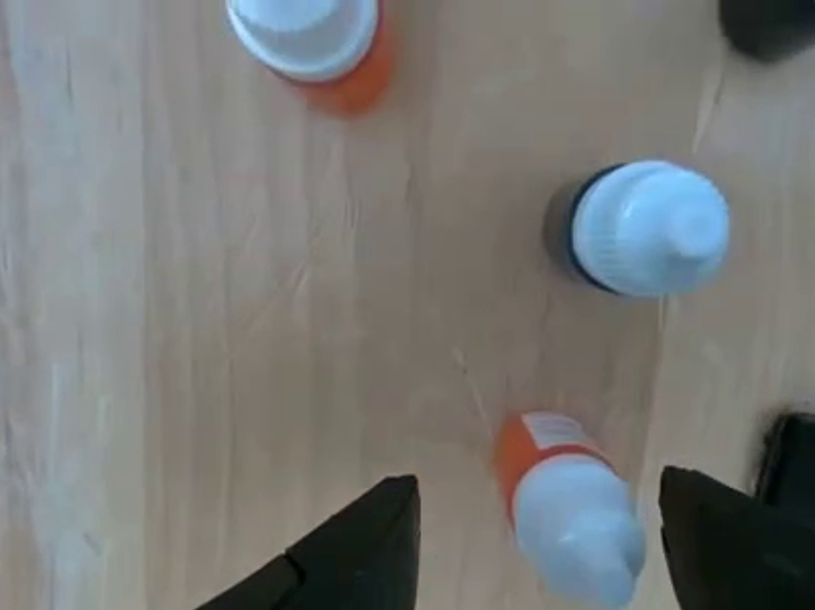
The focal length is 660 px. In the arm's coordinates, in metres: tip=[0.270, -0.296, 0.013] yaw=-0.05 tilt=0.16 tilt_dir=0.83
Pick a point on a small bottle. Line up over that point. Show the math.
Small bottle: pixel (580, 535)
Going straight down, the gripper lands at: (535, 488)
Error right in the image ≈ 0.002 m
Error up in the image ≈ 0.004 m
Image right, in the arm's axes = (cos(yaw), sin(yaw)) = (cos(-0.05), sin(-0.05)) = (0.999, -0.050)
Image up, in the arm's axes = (-sin(yaw), cos(yaw)) = (0.050, 0.999)
Move = error right × image right + error up × image up = 0.002 × (0.999, -0.050) + 0.004 × (0.050, 0.999) = (0.002, 0.004) m
Goal = tip + move = (0.270, -0.296) + (0.002, 0.004) = (0.272, -0.292) m
Distance to move = √(0.002² + 0.004²) = 0.004 m
Lined up before the move (within 0.02 m)? 0.004 < 0.02, so yes
